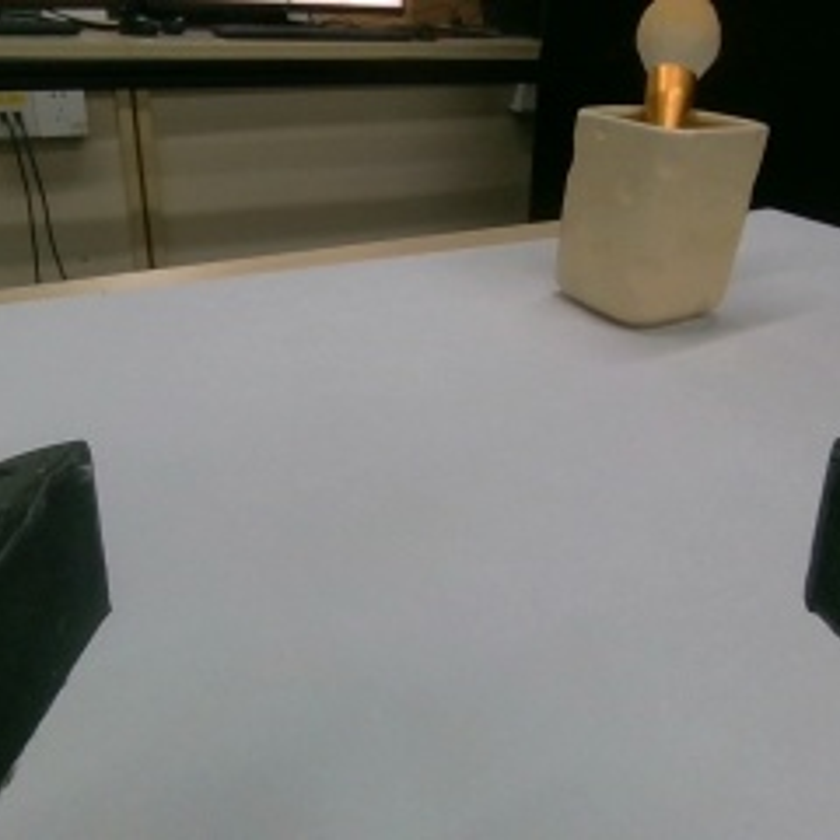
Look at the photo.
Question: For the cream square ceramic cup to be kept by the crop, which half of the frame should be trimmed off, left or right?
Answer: Left

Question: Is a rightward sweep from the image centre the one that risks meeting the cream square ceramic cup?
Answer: Yes

